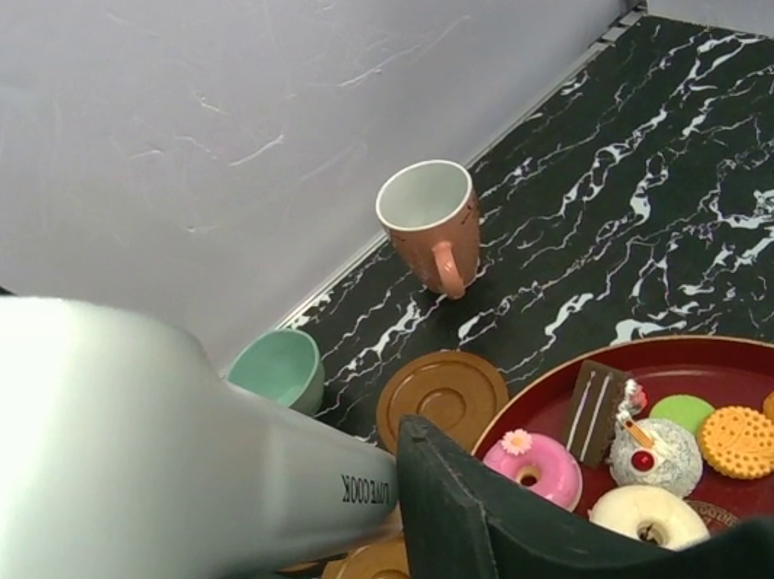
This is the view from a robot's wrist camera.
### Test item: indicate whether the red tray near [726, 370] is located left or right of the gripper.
right

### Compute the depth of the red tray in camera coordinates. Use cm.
about 44.4 cm

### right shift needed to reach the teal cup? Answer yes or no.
no

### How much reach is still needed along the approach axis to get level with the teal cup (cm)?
about 27.7 cm

